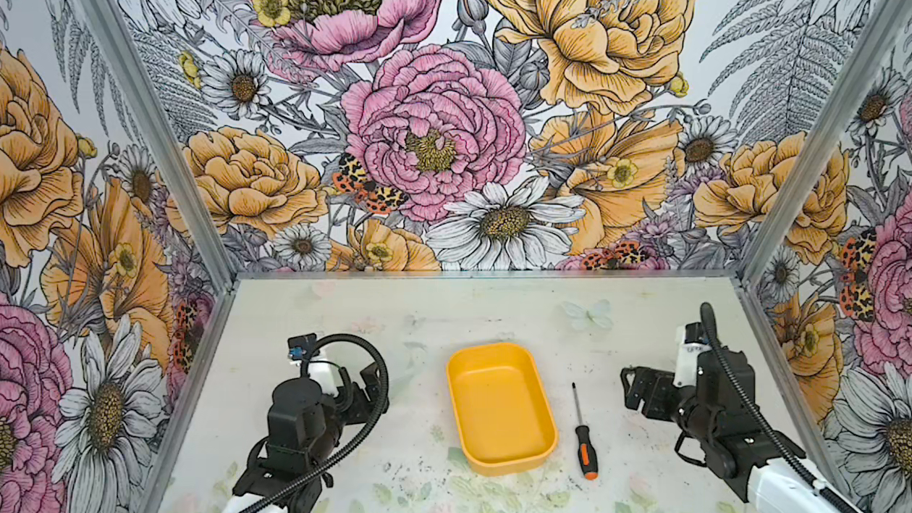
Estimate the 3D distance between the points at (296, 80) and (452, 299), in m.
0.52
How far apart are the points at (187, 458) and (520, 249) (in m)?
0.78
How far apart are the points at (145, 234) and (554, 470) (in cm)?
82.8
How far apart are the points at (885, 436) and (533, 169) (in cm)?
75.0
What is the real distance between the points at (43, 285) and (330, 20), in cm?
56.9
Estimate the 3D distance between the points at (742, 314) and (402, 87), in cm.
84.4
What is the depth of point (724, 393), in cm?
64.9
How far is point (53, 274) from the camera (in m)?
0.76
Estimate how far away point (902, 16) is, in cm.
83.0
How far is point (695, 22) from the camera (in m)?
0.88
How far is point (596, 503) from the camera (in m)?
0.91
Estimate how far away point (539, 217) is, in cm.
116.2
